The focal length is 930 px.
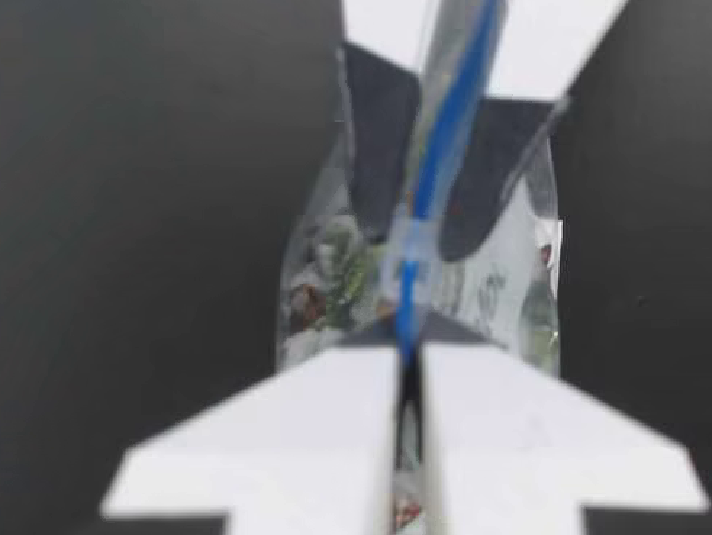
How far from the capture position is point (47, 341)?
285 mm

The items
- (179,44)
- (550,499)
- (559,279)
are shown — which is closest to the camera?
(550,499)

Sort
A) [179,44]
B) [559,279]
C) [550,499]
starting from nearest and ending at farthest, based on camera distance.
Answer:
[550,499]
[559,279]
[179,44]

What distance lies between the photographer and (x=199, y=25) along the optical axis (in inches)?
14.47

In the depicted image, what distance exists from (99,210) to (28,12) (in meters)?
0.11

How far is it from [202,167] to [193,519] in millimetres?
272

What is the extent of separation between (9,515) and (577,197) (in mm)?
206

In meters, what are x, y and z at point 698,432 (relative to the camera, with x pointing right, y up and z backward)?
(0.103, -0.050, -0.273)

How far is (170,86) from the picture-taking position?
0.35 meters

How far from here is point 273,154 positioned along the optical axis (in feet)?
1.08

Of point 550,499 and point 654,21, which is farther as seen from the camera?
point 654,21

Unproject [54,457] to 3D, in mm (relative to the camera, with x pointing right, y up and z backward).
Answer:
(-85, -54, -264)

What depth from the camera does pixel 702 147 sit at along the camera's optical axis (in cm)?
33.6

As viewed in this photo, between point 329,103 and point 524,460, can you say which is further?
point 329,103

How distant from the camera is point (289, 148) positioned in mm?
332

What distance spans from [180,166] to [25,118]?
0.199 ft

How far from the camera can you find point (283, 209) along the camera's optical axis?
316mm

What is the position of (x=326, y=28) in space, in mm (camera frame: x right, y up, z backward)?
(-11, 95, -369)

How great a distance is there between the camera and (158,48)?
1.179 ft

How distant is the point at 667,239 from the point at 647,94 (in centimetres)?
6.8

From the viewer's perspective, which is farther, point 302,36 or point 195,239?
point 302,36

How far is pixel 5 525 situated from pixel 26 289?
7.7cm

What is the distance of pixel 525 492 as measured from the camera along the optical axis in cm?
6.3
